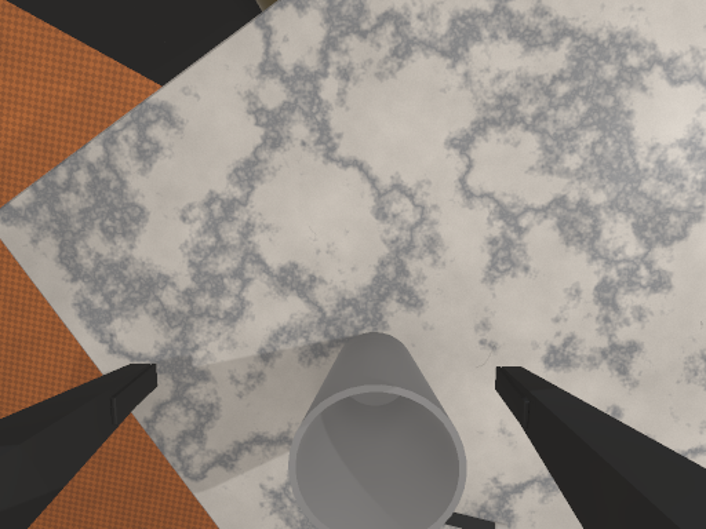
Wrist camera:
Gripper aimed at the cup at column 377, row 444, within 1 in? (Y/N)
N

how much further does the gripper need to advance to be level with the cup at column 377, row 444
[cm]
Roughly 9.6 cm

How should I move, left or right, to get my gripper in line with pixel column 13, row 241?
Left

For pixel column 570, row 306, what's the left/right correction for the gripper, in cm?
Right 14.2 cm

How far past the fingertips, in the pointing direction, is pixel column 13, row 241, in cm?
Roughly 14.6 cm

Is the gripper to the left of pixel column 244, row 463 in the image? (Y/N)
N

